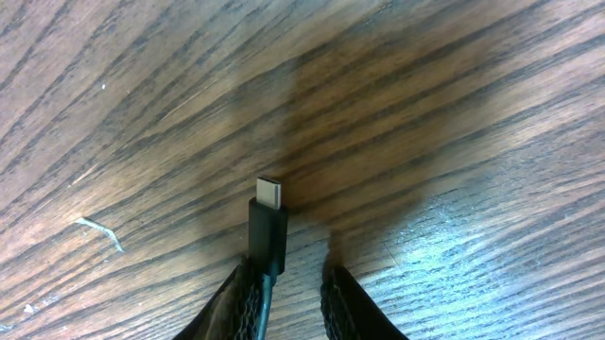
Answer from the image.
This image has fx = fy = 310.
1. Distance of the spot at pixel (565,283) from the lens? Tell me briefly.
It's roughly 3.4 in from the lens.
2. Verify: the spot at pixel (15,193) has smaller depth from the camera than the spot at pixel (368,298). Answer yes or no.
no
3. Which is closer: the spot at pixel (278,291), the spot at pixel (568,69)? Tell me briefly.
It looks like the spot at pixel (568,69) is nearer.
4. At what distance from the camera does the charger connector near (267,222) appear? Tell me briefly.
I'd say 3.5 in.
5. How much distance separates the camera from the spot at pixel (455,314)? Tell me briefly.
It's roughly 3.7 in from the lens.
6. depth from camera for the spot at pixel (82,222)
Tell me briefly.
Its depth is about 4.0 in.
